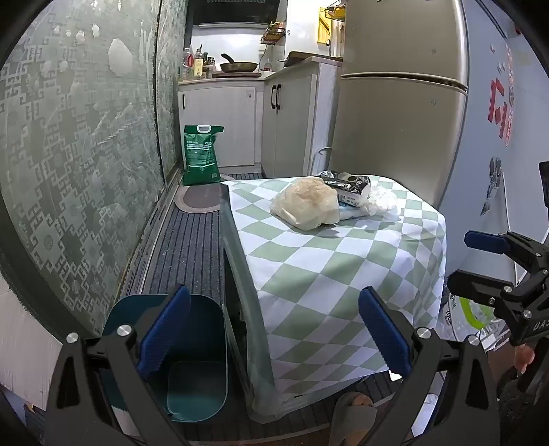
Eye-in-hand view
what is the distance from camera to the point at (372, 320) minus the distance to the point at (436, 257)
Around -0.131 m, I think.
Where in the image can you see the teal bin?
(192, 360)
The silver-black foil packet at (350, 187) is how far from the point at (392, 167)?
The distance is about 0.209 m.
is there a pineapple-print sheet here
No
